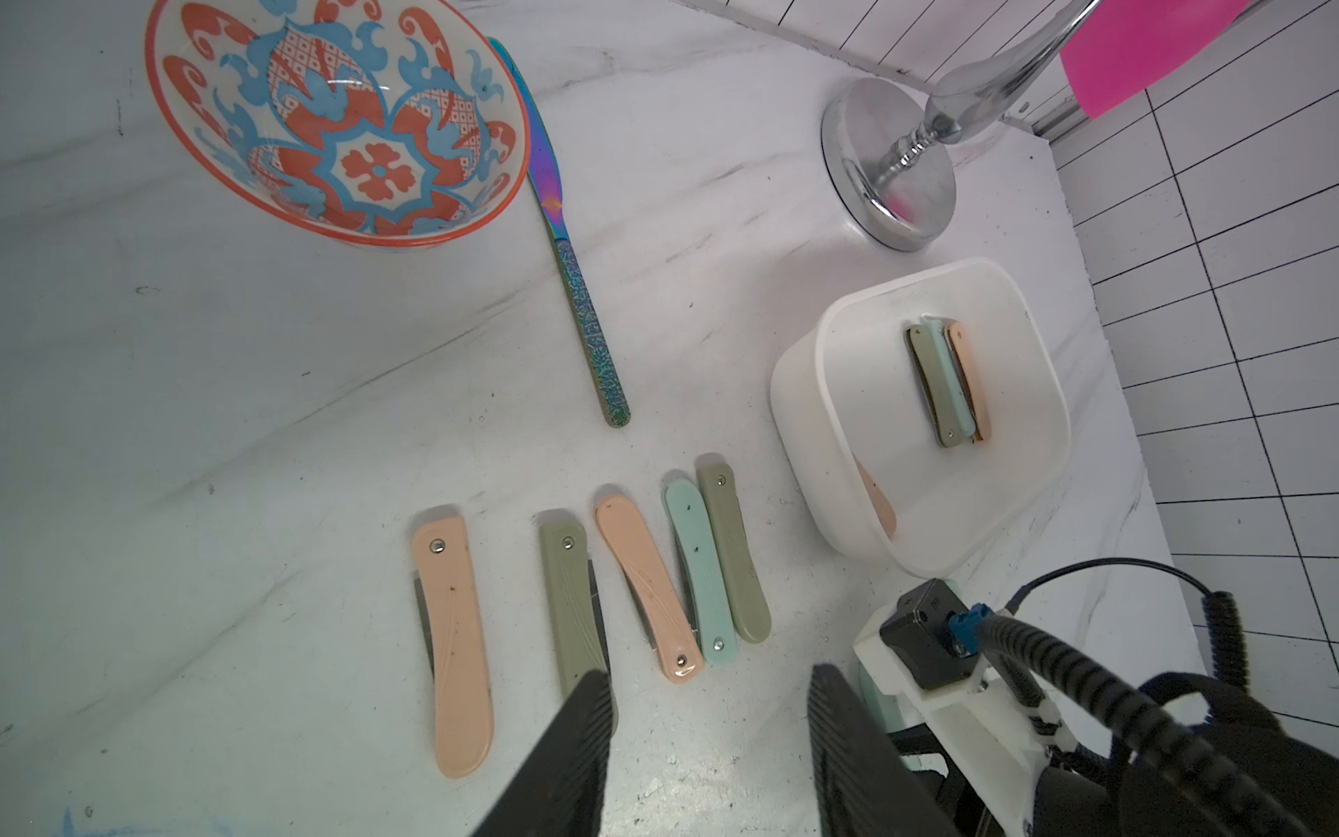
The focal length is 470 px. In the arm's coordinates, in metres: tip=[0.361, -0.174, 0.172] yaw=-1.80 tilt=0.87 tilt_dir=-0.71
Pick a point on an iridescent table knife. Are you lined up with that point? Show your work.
Iridescent table knife: at (546, 181)
Going straight down, the gripper lands at: (693, 687)
Error right in the image ≈ -0.016 m
Error up in the image ≈ 0.221 m
Image right, in the arm's axes = (cos(yaw), sin(yaw)) = (cos(-1.80), sin(-1.80)) = (-0.227, -0.974)
Image up, in the arm's axes = (-sin(yaw), cos(yaw)) = (0.974, -0.227)
Move = error right * image right + error up * image up = -0.016 * (-0.227, -0.974) + 0.221 * (0.974, -0.227) = (0.219, -0.035) m
New position = tip + move = (0.361, -0.174) + (0.219, -0.035) = (0.580, -0.209) m
Distance to move = sqrt(0.219^2 + (-0.035)^2) = 0.222 m
Lined up (within 0.02 m)? 0.222 >= 0.02, so no
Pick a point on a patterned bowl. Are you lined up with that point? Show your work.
Patterned bowl: at (328, 102)
Going straight down, the gripper lands at: (693, 687)
Error right in the image ≈ -0.115 m
Error up in the image ≈ 0.215 m
Image right, in the arm's axes = (cos(yaw), sin(yaw)) = (cos(-1.80), sin(-1.80)) = (-0.227, -0.974)
Image up, in the arm's axes = (-sin(yaw), cos(yaw)) = (0.974, -0.227)
Move = error right * image right + error up * image up = -0.115 * (-0.227, -0.974) + 0.215 * (0.974, -0.227) = (0.236, 0.063) m
New position = tip + move = (0.361, -0.174) + (0.236, 0.063) = (0.597, -0.111) m
Distance to move = sqrt(0.236^2 + 0.063^2) = 0.244 m
Lined up (within 0.02 m)? 0.244 >= 0.02, so no
